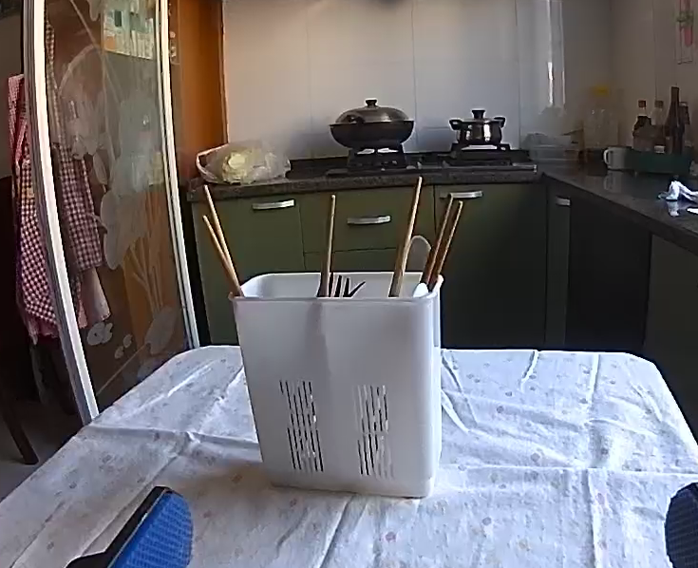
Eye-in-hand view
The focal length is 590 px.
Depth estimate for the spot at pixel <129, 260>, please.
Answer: 164.3 centimetres.
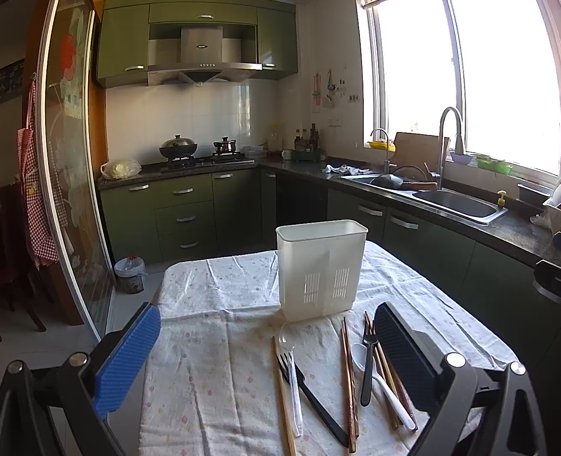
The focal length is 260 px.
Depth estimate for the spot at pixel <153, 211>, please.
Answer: 177.9 centimetres.
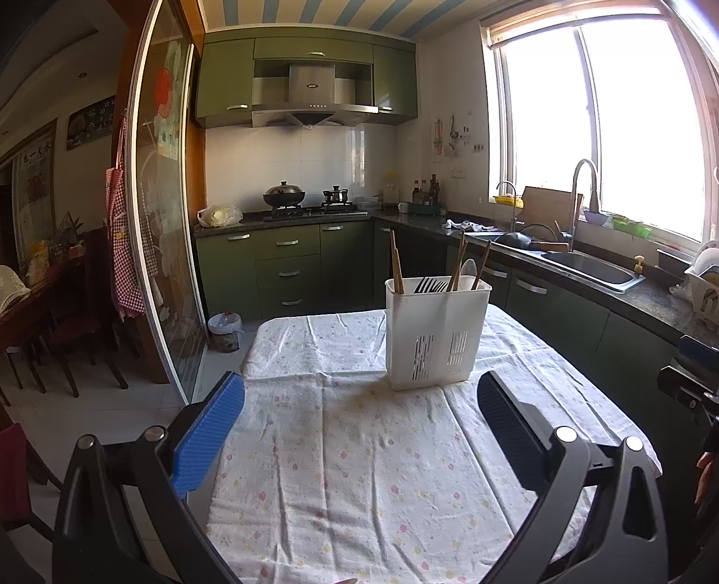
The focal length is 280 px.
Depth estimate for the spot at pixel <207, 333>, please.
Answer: 179.7 centimetres.
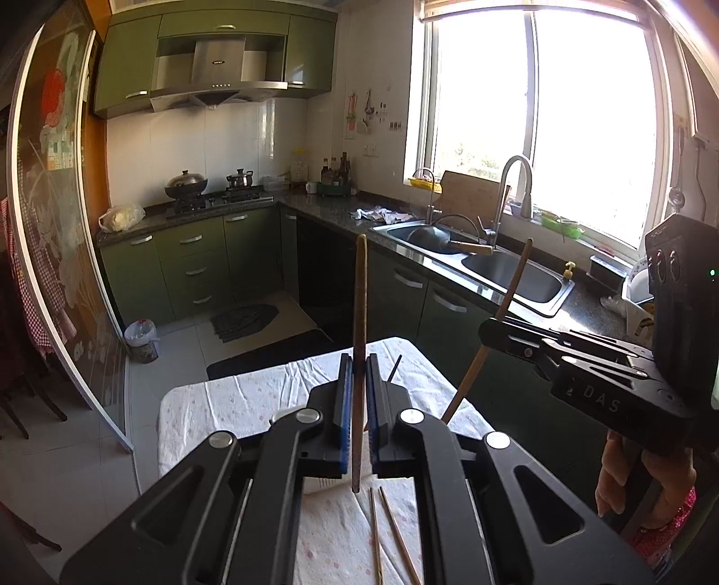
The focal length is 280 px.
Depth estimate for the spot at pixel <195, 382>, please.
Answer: 133.3 centimetres.
